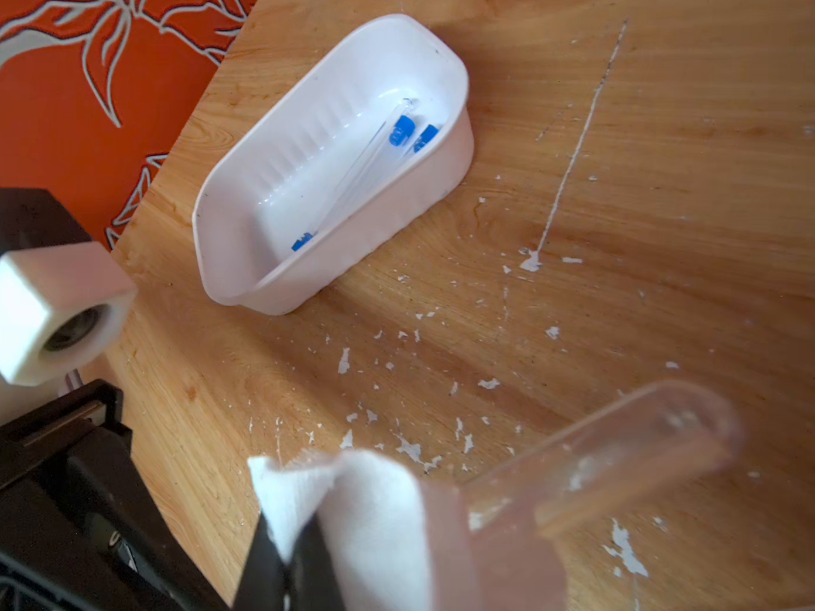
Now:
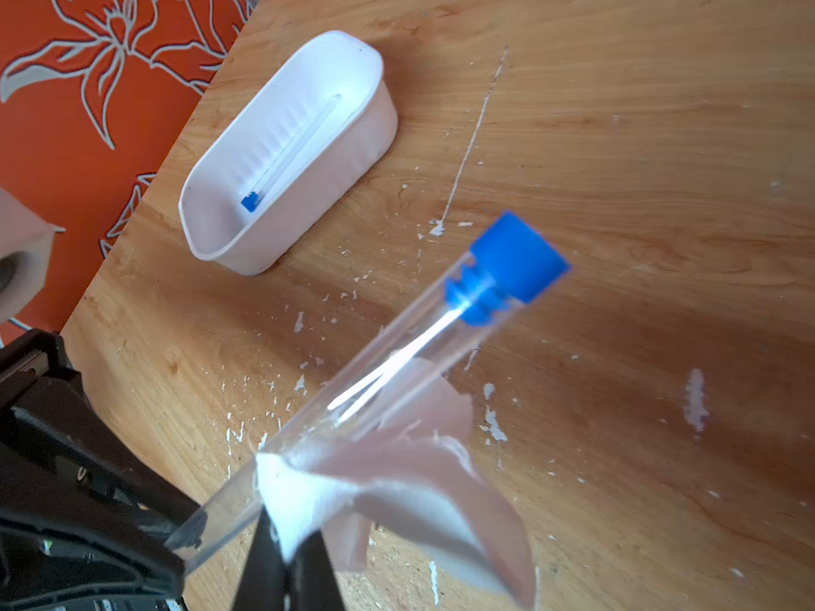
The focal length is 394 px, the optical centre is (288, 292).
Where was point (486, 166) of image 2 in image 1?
[601, 183]
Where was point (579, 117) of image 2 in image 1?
[746, 125]
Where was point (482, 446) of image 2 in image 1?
[608, 575]
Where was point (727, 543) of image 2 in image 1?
out of view
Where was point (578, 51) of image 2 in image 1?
[740, 30]
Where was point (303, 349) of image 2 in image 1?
[350, 397]
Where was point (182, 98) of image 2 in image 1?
[195, 68]
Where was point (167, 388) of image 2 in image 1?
[183, 417]
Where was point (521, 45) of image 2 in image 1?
[647, 19]
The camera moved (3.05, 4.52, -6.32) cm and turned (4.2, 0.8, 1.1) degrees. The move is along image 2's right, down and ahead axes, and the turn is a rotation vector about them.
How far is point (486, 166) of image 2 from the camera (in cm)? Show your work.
Same point in image 1: (601, 183)
Lens distortion: small, but non-square pixels can throw off triangulation
Depth ~ 31.1 cm
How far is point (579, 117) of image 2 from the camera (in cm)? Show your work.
Same point in image 1: (746, 125)
Lens distortion: small, but non-square pixels can throw off triangulation
Depth ~ 28.0 cm
